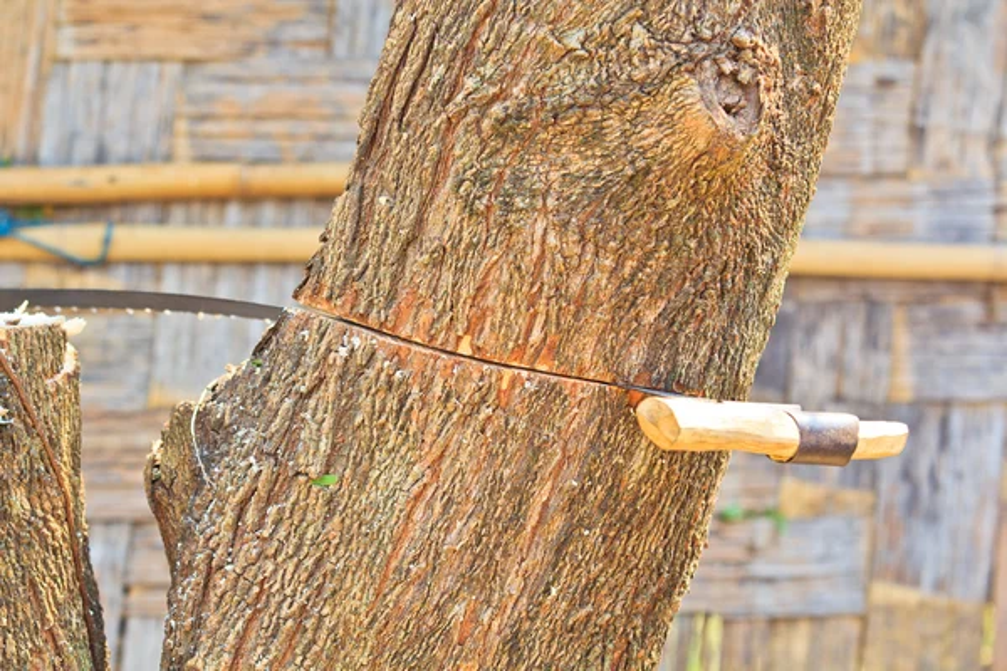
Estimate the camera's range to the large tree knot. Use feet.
4.0

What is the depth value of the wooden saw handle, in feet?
4.0

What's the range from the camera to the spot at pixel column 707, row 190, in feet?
4.1

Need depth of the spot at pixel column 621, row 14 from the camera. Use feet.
4.0

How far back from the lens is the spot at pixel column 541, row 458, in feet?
4.1

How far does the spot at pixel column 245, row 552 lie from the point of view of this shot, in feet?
4.2

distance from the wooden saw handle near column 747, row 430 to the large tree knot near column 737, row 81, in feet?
0.8

